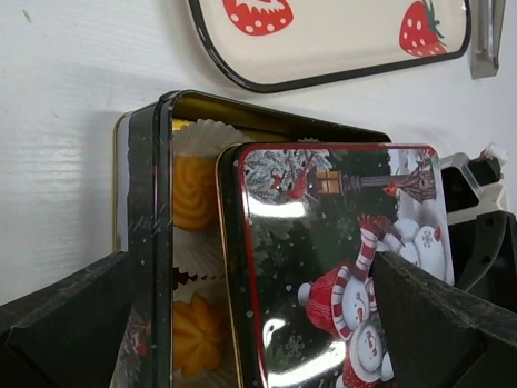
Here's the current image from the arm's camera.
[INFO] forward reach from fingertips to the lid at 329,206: 60 millimeters
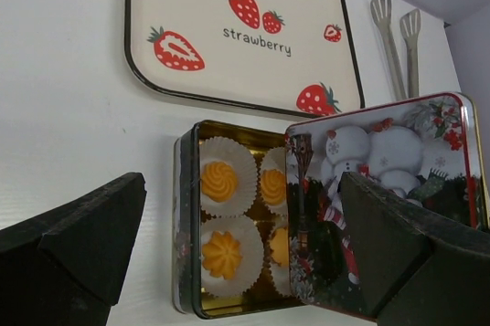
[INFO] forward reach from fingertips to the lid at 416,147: 75 millimeters
